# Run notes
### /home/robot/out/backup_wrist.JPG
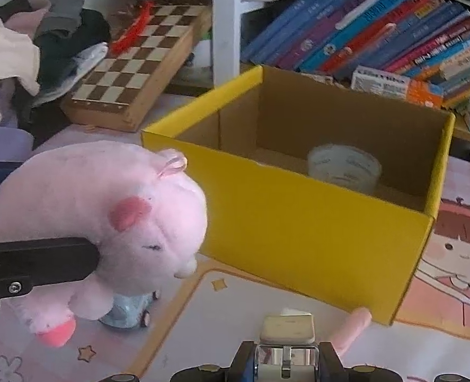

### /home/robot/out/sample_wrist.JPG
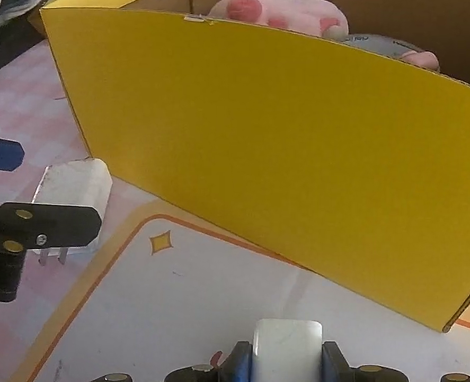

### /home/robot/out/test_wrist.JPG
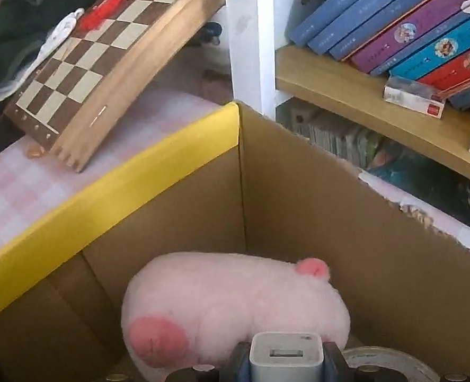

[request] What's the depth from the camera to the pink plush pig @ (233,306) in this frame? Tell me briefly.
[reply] That's 157 mm.
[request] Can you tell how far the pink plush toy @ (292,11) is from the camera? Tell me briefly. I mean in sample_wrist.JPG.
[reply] Estimated at 262 mm.
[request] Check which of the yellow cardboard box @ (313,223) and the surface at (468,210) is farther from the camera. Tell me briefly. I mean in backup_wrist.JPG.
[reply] It's the surface at (468,210).
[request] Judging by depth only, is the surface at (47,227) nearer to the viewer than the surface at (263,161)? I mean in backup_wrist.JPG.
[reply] yep
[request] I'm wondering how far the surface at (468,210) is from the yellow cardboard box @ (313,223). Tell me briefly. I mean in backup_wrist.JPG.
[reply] About 278 mm.
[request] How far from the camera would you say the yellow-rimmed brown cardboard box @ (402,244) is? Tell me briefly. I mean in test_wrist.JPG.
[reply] Roughly 145 mm.
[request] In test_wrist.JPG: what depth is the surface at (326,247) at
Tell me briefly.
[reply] It's roughly 187 mm from the lens.
